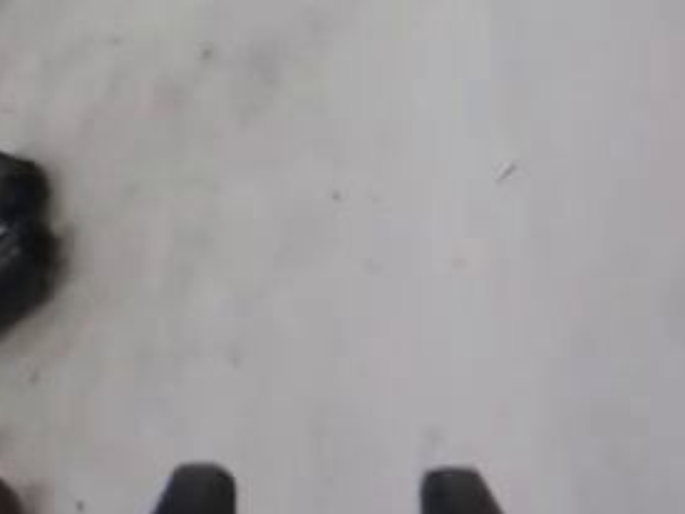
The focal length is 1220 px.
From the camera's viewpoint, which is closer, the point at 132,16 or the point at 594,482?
the point at 594,482

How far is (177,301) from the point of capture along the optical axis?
282 mm

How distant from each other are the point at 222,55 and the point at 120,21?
5.0 centimetres

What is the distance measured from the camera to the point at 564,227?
0.700 ft

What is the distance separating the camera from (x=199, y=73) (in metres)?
0.31

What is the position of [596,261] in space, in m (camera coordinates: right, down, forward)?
(0.043, 0.001, 0.207)

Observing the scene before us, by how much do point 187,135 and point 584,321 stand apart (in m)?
0.13

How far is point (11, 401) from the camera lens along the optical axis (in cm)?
31.1

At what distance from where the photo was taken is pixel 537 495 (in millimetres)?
200

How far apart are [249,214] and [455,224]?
0.204 feet

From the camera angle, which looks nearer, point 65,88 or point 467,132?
point 467,132

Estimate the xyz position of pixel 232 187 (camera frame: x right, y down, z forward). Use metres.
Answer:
(-0.026, -0.016, 0.285)

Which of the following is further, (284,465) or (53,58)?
(53,58)

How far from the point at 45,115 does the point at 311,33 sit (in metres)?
0.10

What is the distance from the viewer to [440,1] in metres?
0.26

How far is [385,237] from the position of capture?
244 millimetres

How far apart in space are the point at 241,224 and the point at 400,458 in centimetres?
7.7

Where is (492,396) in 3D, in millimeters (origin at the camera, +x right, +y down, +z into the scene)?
(26, 24, 212)

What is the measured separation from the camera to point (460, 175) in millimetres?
235

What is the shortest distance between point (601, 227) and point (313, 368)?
6.7cm

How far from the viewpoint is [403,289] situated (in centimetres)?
23.6
